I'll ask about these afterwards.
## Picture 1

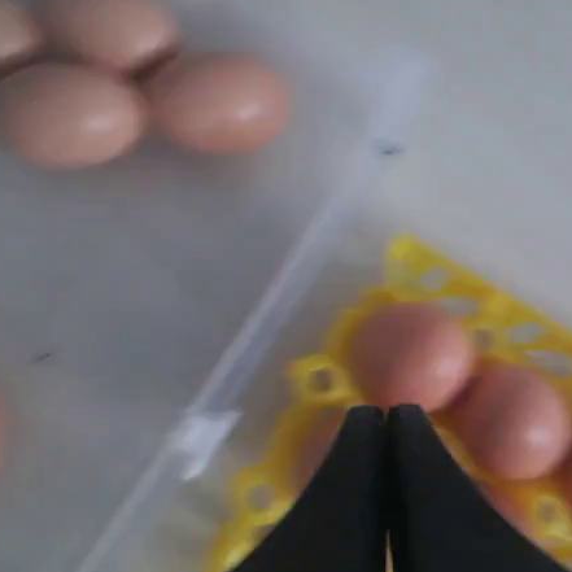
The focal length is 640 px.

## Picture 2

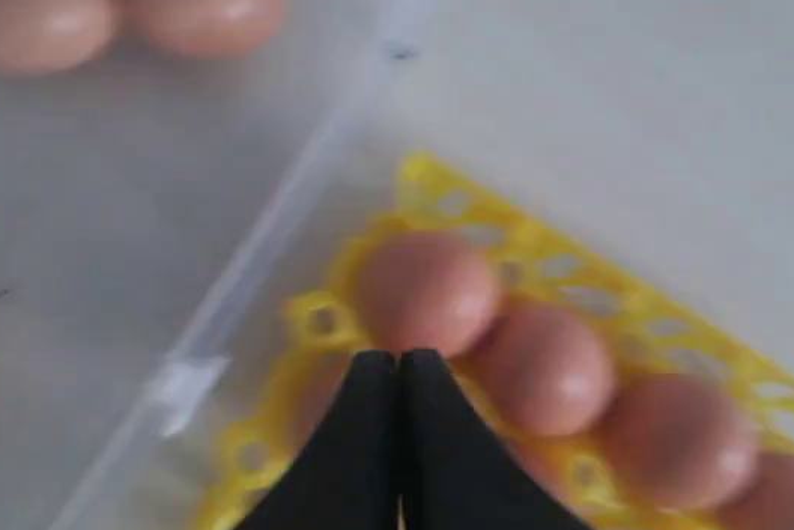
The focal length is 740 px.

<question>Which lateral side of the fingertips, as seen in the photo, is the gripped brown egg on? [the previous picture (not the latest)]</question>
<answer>Left</answer>
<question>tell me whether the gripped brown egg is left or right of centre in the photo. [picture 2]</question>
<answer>Left</answer>
